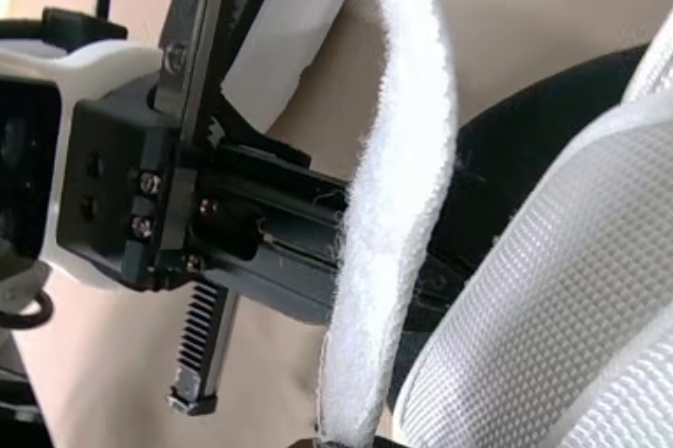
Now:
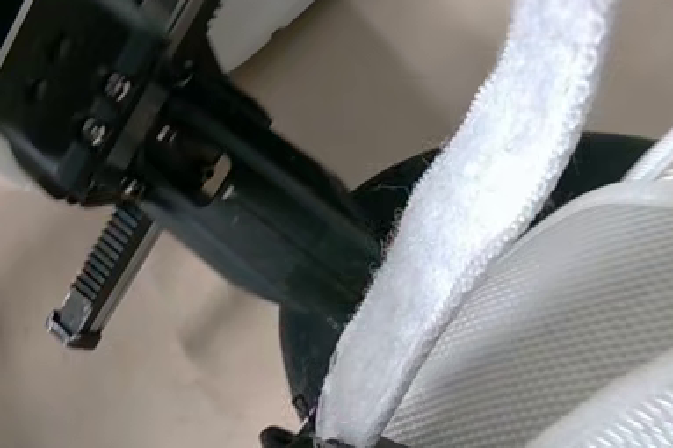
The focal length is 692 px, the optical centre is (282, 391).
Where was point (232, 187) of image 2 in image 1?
[268, 233]
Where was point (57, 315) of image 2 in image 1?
[174, 390]
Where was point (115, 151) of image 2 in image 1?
[165, 237]
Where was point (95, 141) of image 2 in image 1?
[145, 234]
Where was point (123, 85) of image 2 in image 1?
[153, 179]
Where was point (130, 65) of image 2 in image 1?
[152, 161]
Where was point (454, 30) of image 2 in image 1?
[463, 3]
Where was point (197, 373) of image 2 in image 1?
[315, 408]
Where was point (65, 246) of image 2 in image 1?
[184, 326]
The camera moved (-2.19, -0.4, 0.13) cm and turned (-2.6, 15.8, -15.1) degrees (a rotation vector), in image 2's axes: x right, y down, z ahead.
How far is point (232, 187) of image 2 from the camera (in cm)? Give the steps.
In image 1: (268, 233)
Lens distortion: small
Corrected for the turn = (268, 233) rotated by (2.6, -15.8, 15.1) degrees = (121, 169)
Parallax in x = 121 - 232 = -111 px
Pixels from centre = 121 - 282 = -161 px
Depth = (focal length * move right - pixels from centre * move ahead) / parallax = (692 * (-2.19) - (-161) * 0.13) / (-111) = (-1515.48 - (-20.93)) / (-111) = -1494.55 / (-111) = 13.5 cm
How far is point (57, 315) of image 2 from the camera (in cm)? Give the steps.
In image 1: (174, 390)
Lens distortion: small
Corrected for the turn = (174, 390) rotated by (2.6, -15.8, 15.1) degrees = (-25, 300)
Parallax in x = -25 - 57 = -82 px
Pixels from centre = -25 - 282 = -307 px
Depth = (focal length * move right - pixels from centre * move ahead) / parallax = (692 * (-2.19) - (-307) * 0.13) / (-82) = (-1515.48 - (-39.91)) / (-82) = -1475.57 / (-82) = 18.0 cm
